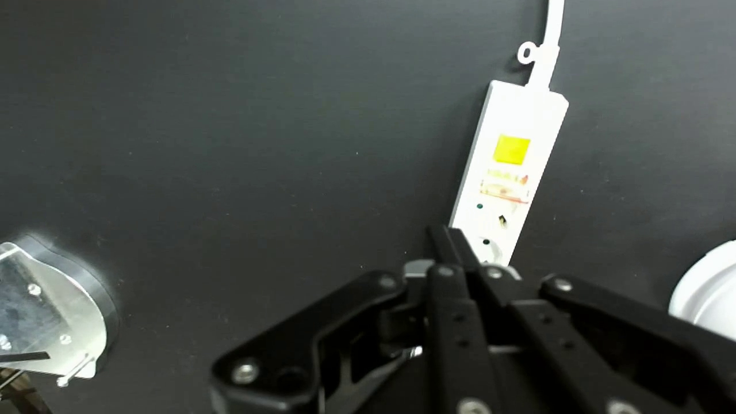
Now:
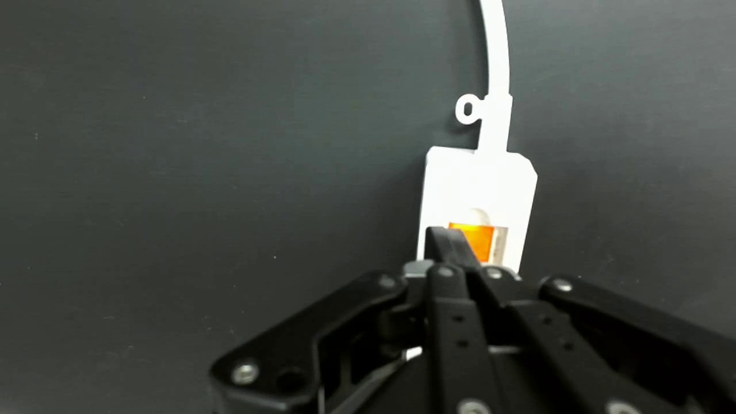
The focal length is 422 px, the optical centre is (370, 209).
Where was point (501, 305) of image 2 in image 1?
on the gripper
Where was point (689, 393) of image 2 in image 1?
on the gripper
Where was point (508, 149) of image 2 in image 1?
[549, 88]
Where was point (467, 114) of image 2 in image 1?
[525, 56]
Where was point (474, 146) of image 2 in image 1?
[524, 82]
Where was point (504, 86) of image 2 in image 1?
[556, 38]
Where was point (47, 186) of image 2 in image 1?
[189, 77]
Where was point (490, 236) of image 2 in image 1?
[527, 144]
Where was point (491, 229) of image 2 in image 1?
[529, 140]
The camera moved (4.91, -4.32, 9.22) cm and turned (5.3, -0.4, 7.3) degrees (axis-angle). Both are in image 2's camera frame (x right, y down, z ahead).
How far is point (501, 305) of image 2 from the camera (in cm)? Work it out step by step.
Match in image 1: it moves with the camera, so can't triangulate
Estimated depth: about 10.9 cm
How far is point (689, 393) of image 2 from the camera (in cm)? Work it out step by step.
Match in image 1: it moves with the camera, so can't triangulate
Estimated depth: about 9.4 cm
